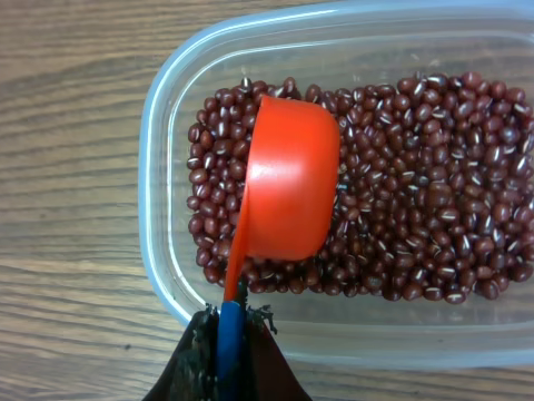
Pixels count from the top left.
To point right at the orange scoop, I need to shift 0.016 m to the right and 0.035 m up.
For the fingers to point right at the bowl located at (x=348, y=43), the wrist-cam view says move up.
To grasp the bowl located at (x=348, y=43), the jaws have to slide right.
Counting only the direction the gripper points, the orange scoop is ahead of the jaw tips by 0.032 m.
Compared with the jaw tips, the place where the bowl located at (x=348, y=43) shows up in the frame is higher.
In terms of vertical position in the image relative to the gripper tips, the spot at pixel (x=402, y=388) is further down.
